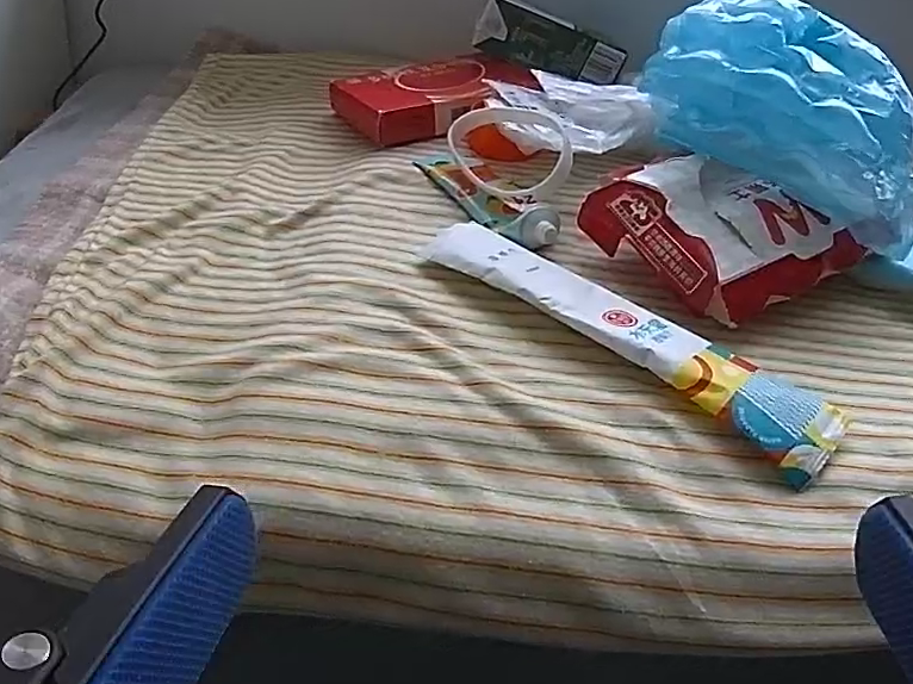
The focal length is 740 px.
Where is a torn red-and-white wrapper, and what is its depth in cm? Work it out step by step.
Location: (714, 242)
Edges: (610, 179), (807, 293)
Size in pixels = √((807 − 610)² + (293 − 179)²) = 228 px
Actual size ≈ 10.7 cm
Distance from the camera = focal length × actual size / size in pixels = 740 × 10.7 / 228 = 34.7 cm
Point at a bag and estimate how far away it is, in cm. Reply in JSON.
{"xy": [792, 99], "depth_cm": 32.7}
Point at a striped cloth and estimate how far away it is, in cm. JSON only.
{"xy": [333, 373], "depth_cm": 26.7}
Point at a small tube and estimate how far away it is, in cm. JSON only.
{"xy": [500, 212], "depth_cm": 36.7}
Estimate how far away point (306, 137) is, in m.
0.427
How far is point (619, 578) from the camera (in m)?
0.221
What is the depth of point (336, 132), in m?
0.436
